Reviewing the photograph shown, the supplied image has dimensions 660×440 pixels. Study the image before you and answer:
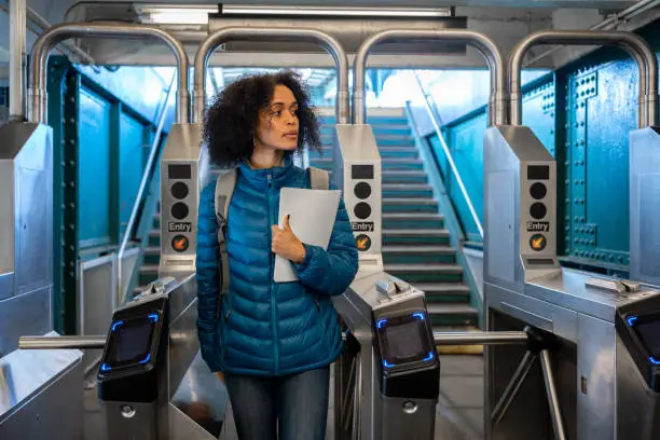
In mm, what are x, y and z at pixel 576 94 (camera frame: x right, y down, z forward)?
(1639, -836, 3934)

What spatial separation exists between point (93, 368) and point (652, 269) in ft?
11.8

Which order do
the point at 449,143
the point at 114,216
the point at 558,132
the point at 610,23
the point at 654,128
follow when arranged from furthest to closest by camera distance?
the point at 449,143 → the point at 114,216 → the point at 558,132 → the point at 610,23 → the point at 654,128

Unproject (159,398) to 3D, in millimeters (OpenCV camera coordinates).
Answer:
(-492, 514, 1703)

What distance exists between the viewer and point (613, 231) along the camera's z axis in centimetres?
352

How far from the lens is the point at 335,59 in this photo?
304 cm

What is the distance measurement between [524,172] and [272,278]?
1659 mm

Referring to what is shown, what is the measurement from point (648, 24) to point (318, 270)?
2689 mm

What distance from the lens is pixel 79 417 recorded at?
2.72 meters

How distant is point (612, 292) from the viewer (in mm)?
2006

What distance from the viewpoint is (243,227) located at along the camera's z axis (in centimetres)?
144

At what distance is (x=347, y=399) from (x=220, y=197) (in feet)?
5.15

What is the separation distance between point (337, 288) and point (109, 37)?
88.6 inches

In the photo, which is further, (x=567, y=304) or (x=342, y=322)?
(x=342, y=322)

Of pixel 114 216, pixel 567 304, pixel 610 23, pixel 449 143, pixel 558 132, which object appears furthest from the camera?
pixel 449 143

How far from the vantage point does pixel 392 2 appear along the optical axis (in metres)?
3.29

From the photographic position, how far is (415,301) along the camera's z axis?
178 centimetres

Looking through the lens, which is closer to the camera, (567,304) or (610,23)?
(567,304)

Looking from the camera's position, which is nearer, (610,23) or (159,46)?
(610,23)

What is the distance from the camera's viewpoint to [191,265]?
2.91m

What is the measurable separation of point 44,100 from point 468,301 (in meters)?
3.84

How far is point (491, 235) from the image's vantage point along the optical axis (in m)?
2.99

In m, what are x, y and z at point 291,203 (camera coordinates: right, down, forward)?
(-0.09, -0.04, 1.41)
